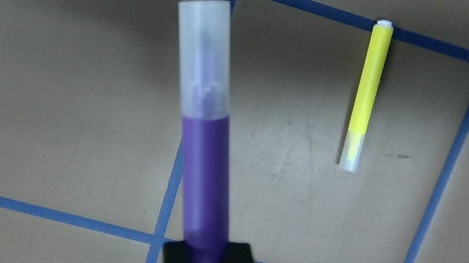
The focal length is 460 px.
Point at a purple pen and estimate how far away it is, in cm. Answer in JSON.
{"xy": [205, 19], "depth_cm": 14.5}
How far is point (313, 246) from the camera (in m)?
0.429
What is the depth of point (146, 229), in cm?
41.9
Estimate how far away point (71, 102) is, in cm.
39.3
